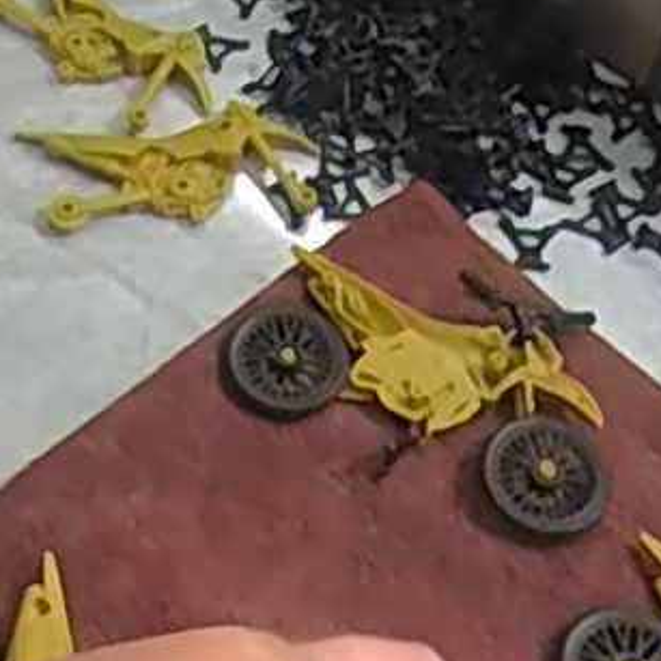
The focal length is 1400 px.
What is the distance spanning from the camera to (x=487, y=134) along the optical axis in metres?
0.528

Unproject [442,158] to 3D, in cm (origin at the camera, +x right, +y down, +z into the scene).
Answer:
(4.1, -6.3, 51.8)

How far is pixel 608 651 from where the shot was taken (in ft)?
1.359

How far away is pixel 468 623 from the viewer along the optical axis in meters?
0.417

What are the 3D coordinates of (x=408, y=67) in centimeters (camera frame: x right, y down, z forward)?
(3.0, -10.0, 53.1)

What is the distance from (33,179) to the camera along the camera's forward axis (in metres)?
0.491

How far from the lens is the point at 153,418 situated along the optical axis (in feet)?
1.427

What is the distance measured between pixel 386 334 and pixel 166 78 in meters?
0.137

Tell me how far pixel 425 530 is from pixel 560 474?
44 millimetres

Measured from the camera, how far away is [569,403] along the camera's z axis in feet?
1.498

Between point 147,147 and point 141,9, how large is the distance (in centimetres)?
7.9

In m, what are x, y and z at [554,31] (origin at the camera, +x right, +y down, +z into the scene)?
(0.088, -0.117, 0.551)

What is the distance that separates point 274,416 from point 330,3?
0.188 m

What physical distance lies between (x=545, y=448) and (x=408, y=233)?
91 mm

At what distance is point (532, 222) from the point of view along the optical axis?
0.513 m

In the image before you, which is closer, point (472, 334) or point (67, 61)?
point (472, 334)

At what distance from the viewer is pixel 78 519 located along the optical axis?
41.3 centimetres

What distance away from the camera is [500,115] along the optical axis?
53.4cm

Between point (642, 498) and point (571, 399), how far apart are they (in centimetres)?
3.6

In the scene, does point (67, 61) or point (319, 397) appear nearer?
point (319, 397)
